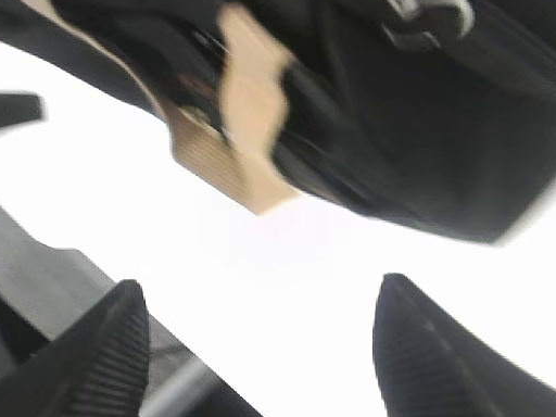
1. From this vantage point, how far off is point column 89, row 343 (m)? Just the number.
0.088
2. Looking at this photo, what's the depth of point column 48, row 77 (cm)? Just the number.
47.7
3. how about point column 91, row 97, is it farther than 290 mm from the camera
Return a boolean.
true
